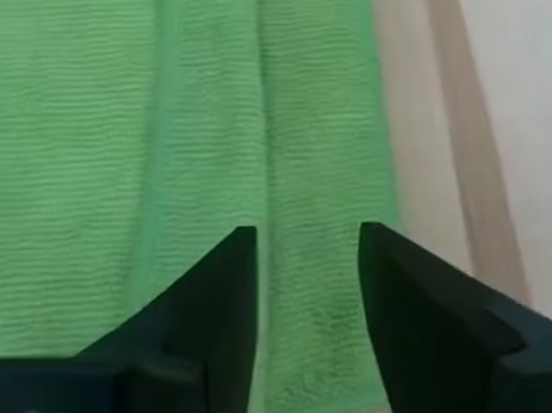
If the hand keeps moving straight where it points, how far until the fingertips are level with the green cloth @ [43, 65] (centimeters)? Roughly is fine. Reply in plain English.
I'd say 7 centimeters.
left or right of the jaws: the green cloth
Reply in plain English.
That's left.
